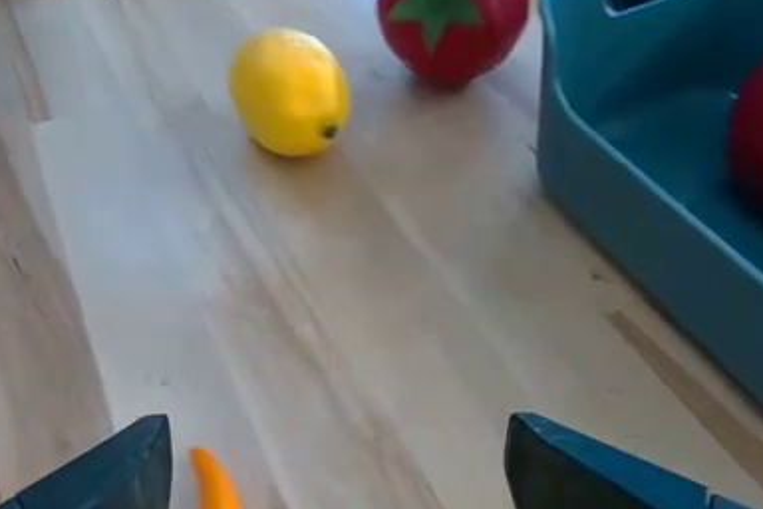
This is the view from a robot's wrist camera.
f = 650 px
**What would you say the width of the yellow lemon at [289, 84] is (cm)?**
About 5 cm

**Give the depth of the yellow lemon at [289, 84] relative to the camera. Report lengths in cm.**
About 27 cm

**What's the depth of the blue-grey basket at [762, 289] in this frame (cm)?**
About 18 cm

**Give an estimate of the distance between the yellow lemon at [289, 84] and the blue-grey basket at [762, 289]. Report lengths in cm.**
About 19 cm

